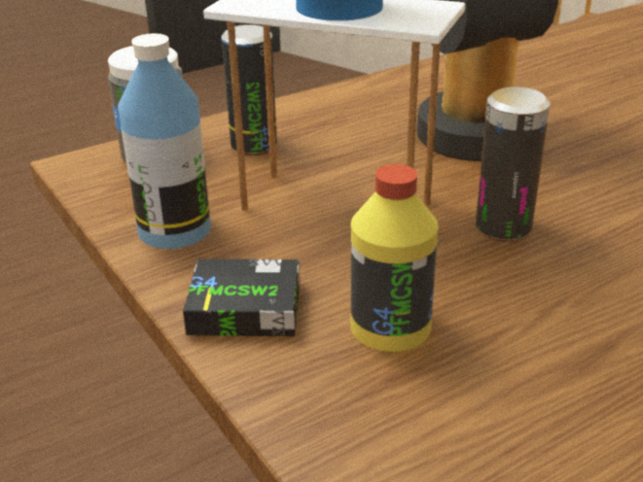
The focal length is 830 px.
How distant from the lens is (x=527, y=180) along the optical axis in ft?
2.42

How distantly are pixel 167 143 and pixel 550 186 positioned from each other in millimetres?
397

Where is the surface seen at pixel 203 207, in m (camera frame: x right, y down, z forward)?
(-0.109, -0.031, 0.773)

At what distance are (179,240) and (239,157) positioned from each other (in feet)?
0.33

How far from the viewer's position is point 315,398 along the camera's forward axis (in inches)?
23.61

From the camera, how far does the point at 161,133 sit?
27.93 inches

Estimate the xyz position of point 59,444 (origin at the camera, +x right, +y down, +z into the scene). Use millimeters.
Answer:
(-563, 438, 1785)

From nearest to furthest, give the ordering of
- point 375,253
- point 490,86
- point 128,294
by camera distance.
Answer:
point 375,253 → point 128,294 → point 490,86

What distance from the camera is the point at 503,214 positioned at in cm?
75.4

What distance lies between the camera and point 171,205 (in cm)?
74.7

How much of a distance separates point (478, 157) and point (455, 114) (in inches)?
2.22

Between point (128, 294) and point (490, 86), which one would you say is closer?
point (128, 294)

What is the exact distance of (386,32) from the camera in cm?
67.2

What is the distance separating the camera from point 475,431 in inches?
22.44

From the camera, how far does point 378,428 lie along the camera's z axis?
1.884 ft

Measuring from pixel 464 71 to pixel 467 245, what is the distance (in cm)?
22.1

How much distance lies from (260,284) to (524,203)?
9.96 inches

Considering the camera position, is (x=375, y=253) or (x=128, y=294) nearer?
(x=375, y=253)

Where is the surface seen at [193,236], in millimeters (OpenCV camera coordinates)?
(-120, -4, 774)

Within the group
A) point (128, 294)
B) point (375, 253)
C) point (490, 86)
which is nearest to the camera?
point (375, 253)

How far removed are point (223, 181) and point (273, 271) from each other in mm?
219

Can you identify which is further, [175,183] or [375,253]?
[175,183]

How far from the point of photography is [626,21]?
1.30 meters
